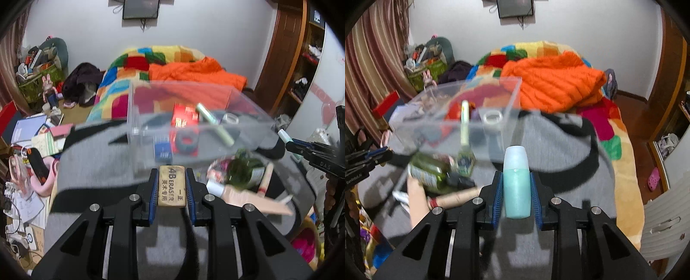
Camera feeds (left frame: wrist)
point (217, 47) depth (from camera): 1474 mm.
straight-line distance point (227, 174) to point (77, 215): 210 mm.
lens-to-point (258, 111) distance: 235 mm.
